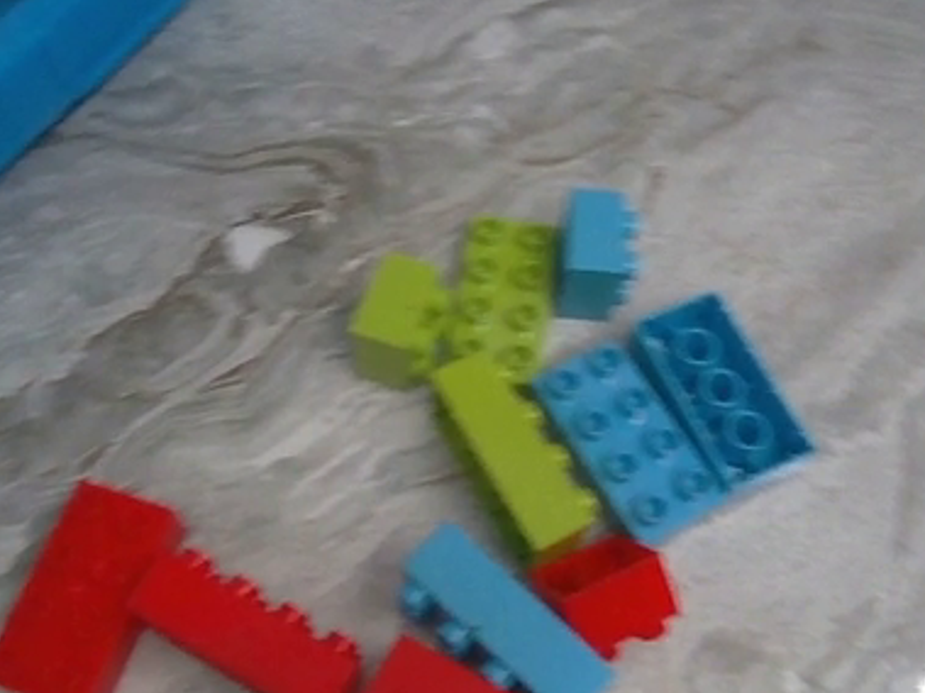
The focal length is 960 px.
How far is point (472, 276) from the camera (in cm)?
32.8
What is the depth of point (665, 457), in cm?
29.6
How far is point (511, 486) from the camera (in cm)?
27.8
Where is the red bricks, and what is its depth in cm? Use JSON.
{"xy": [240, 638], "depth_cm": 25.7}
